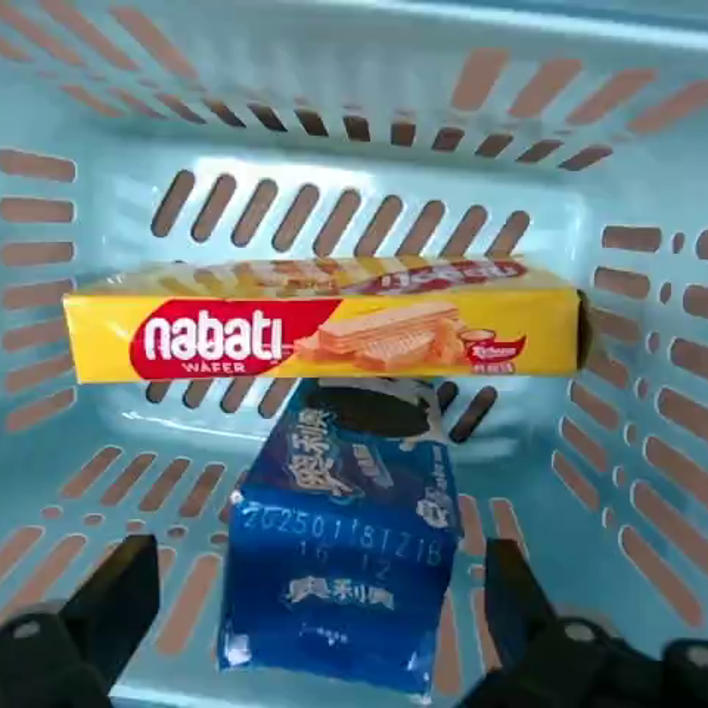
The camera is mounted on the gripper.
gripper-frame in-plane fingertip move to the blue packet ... 0.2 in to the right and 0.1 in down
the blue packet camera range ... 5.8 in
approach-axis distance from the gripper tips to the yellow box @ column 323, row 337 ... 2.5 in
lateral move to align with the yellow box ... 0.2 in to the left
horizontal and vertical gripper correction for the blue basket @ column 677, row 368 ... 4.8 in to the right and 1.7 in up
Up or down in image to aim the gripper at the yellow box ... up
